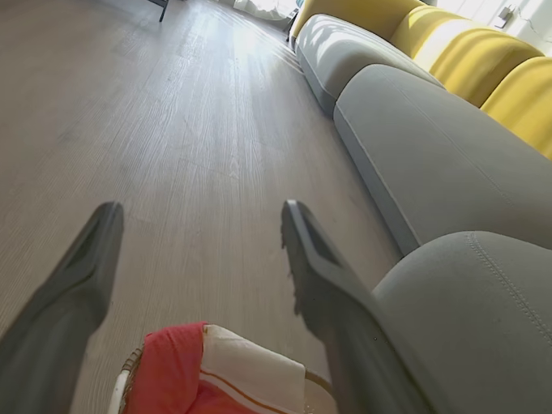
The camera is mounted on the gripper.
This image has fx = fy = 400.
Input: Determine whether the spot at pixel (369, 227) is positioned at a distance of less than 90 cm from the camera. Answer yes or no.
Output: No.
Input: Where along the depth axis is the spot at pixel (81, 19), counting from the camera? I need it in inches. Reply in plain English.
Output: The z-distance from the camera to the spot at pixel (81, 19) is 63.9 in.
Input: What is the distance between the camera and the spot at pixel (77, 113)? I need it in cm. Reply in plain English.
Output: Relative to the camera, the spot at pixel (77, 113) sits at a depth of 102.5 cm.
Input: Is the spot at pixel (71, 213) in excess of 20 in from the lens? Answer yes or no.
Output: Yes.
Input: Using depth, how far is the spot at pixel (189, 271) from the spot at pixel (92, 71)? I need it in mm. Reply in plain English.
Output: The distance from the spot at pixel (189, 271) to the spot at pixel (92, 71) is 903 mm.
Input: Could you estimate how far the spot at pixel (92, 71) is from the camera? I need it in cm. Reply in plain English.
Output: The z-distance from the camera to the spot at pixel (92, 71) is 126.8 cm.
